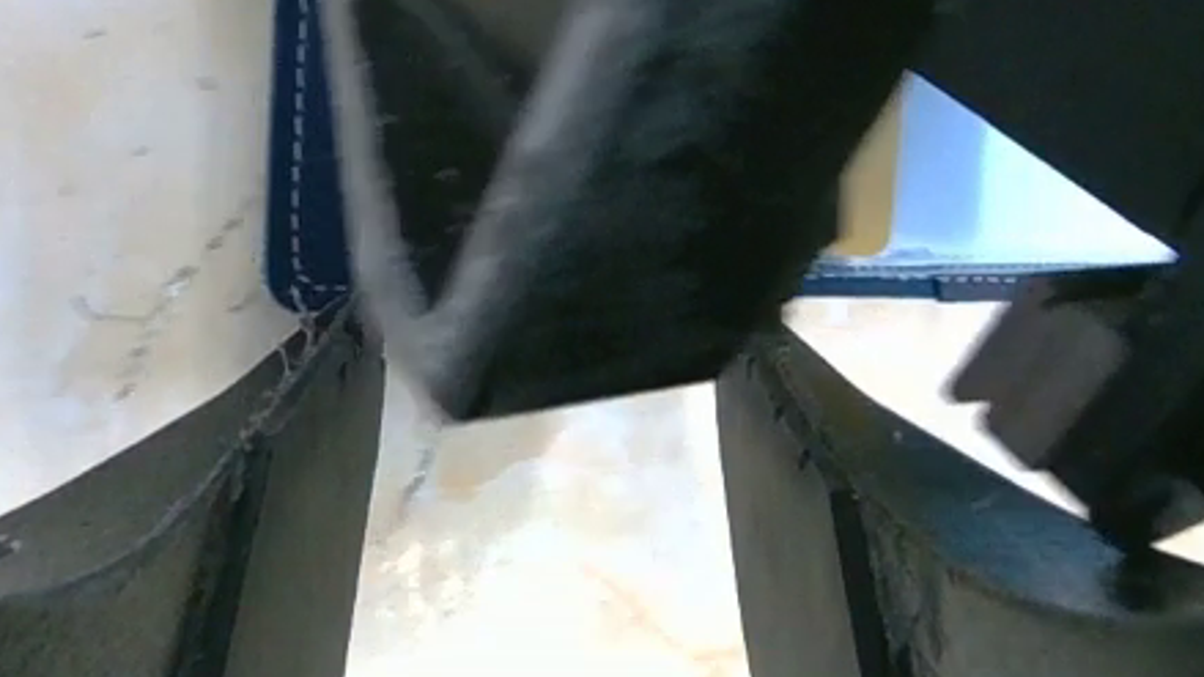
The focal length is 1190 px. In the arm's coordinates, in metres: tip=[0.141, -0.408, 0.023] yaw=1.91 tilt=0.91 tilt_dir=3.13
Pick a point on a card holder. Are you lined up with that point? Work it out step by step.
Card holder: at (966, 220)
Where the gripper would land if it went straight down: (491, 304)
Offset right in the picture ≈ 0.072 m
Offset up in the picture ≈ 0.011 m
Picture right, in the arm's axes = (cos(yaw), sin(yaw)) = (cos(1.91), sin(1.91)) = (-0.333, 0.943)
Picture up, in the arm's axes = (-sin(yaw), cos(yaw)) = (-0.943, -0.333)
Move = offset right × picture right + offset up × picture up = 0.072 × (-0.333, 0.943) + 0.011 × (-0.943, -0.333) = (-0.034, 0.064) m
Goal = tip + move = (0.141, -0.408) + (-0.034, 0.064) = (0.107, -0.344) m
Length of the move = √((-0.034)² + 0.064²) = 0.072 m
Lined up (within 0.02 m)? 0.072 ≥ 0.02, so no
